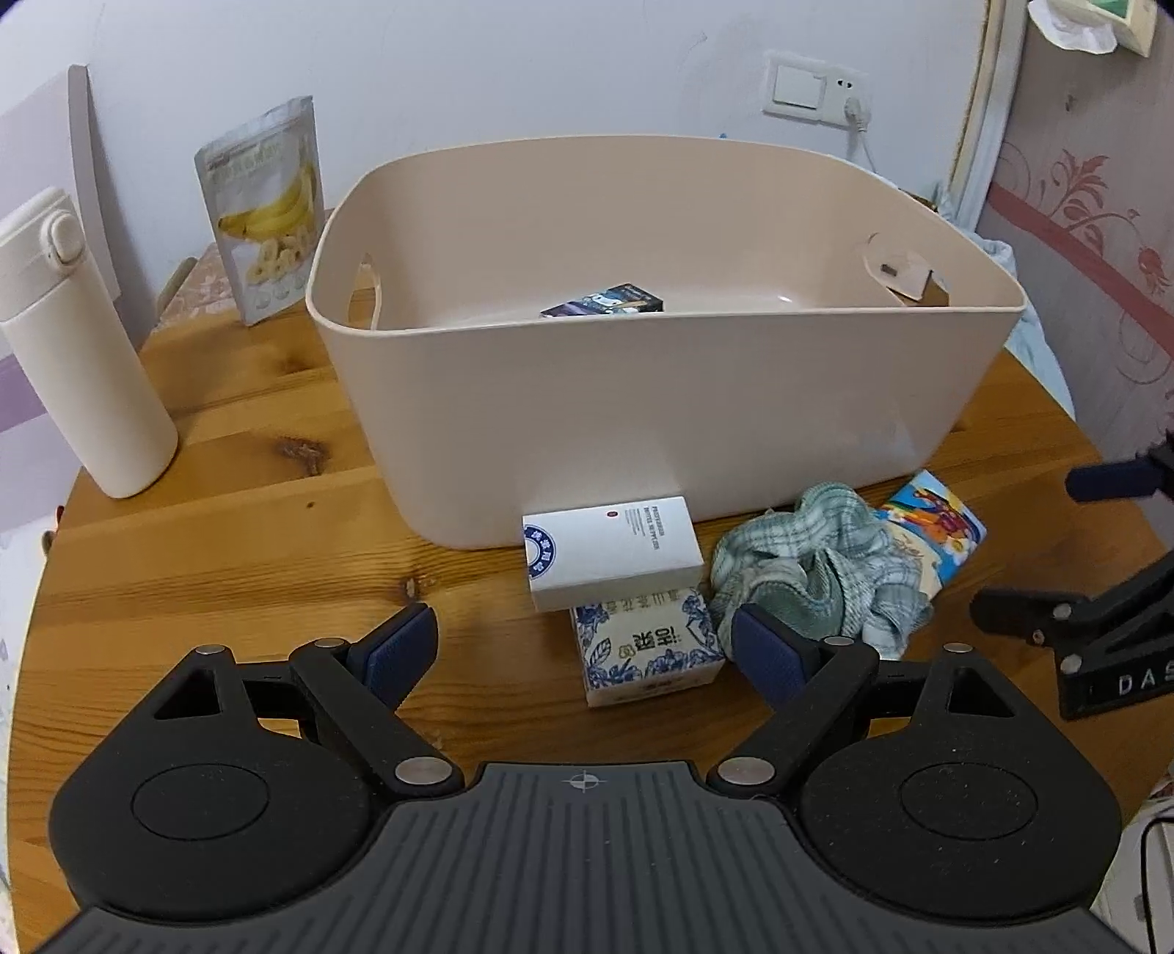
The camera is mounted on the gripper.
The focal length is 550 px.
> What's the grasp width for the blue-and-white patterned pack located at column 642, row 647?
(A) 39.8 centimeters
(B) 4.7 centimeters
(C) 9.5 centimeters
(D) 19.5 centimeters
B
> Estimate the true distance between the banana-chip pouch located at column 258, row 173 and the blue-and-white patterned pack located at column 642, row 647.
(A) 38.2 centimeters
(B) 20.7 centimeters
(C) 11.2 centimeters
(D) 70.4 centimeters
A
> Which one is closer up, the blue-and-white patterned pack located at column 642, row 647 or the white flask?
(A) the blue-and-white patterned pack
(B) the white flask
A
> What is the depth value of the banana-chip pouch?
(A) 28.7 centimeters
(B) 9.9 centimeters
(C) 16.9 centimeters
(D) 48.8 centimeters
A
